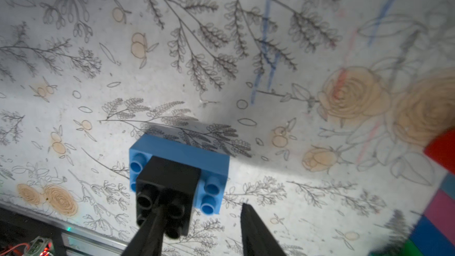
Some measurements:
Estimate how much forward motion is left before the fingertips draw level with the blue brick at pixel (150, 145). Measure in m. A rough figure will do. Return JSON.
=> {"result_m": 0.03}
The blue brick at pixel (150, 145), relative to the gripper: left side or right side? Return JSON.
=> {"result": "left"}
